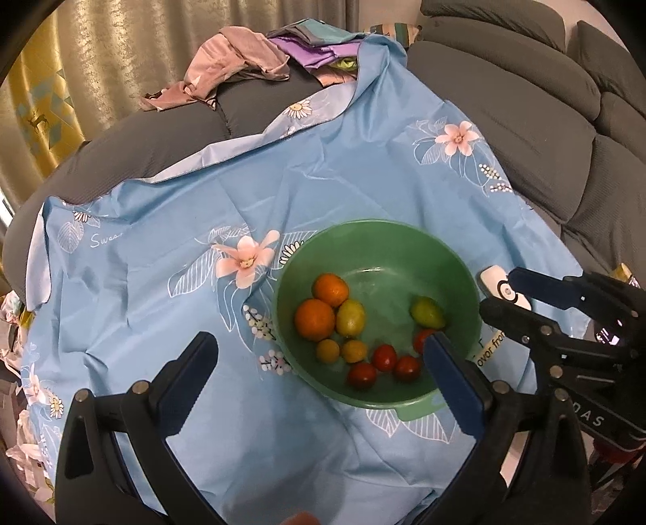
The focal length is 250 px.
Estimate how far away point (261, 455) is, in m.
0.193
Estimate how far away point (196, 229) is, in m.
0.389
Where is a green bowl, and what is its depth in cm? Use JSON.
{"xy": [380, 226], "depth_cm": 28.3}
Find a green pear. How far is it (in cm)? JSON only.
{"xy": [426, 313], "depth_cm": 25.5}
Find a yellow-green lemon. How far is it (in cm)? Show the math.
Position in the image: (350, 318)
Opposite edges: (349, 338), (352, 299)
Span in the image = √((352 - 349)² + (338 - 299)²) = 39 px
Actual span ≈ 4.3 cm
Depth = focal length × actual span / span in the image = 250 × 4.3 / 39 = 27.6 cm
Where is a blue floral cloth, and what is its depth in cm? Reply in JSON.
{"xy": [162, 291], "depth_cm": 28.8}
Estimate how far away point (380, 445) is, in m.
0.196
